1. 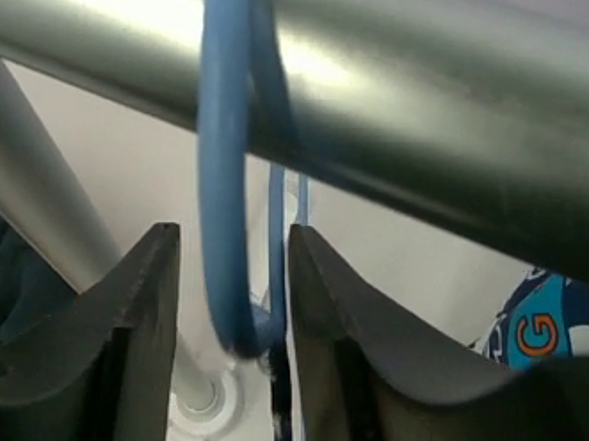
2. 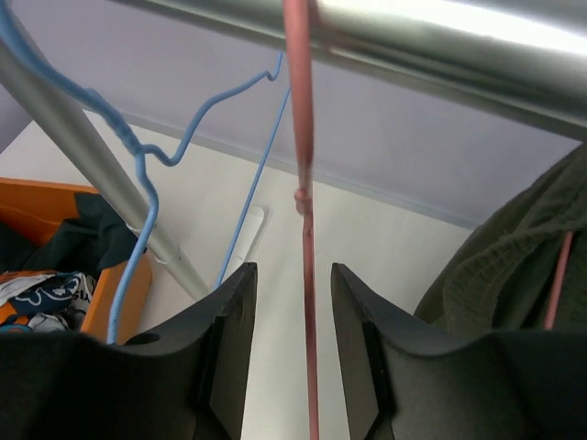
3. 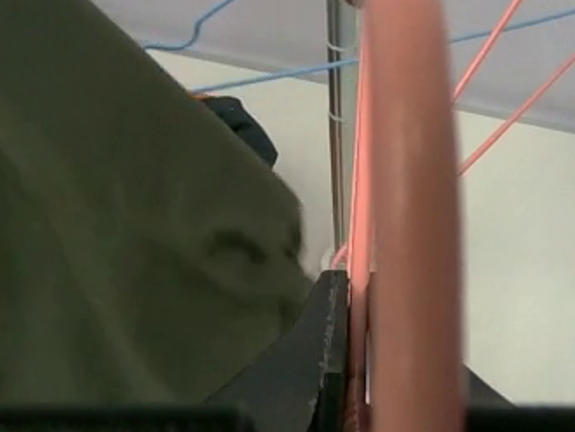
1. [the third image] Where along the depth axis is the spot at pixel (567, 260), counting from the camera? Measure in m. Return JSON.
{"value_m": 0.705}
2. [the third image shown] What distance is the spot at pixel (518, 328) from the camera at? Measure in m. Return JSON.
{"value_m": 0.667}
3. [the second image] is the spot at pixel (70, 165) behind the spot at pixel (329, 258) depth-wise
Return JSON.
{"value": true}
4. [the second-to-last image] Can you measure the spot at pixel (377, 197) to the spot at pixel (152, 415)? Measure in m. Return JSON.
{"value_m": 0.615}
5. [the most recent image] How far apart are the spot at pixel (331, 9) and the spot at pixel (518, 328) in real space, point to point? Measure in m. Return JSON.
{"value_m": 0.389}
